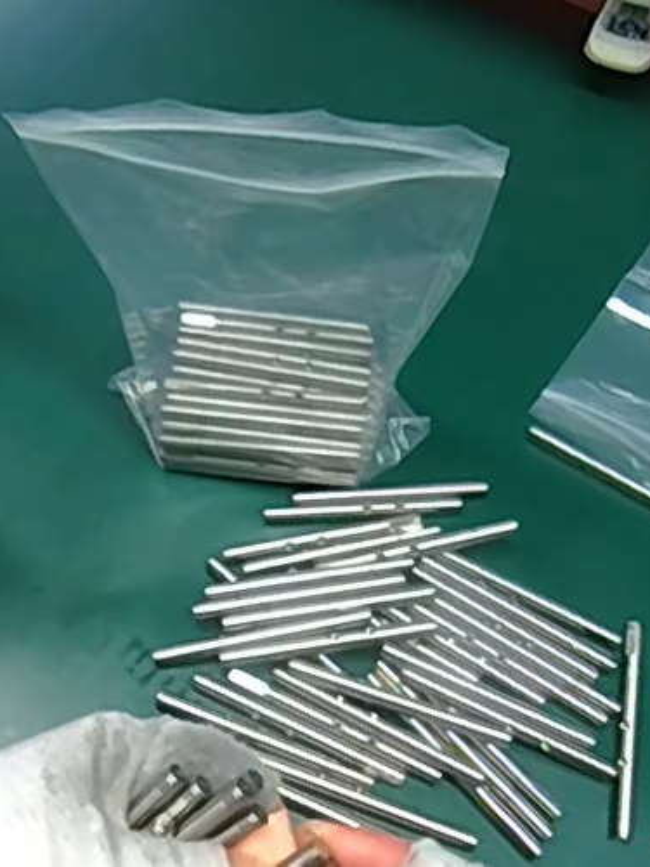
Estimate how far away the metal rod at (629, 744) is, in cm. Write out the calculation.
Opposite edges: (633, 621), (621, 841)
Actual size: about 7.7 cm
Size in pixels = sqrt((633 - 621)^2 + (841 - 621)^2) = 220 px
Focal length: about 980 px
Depth = focal length * actual size / size in pixels = 980 * 7.7 / 220 = 34.3 cm
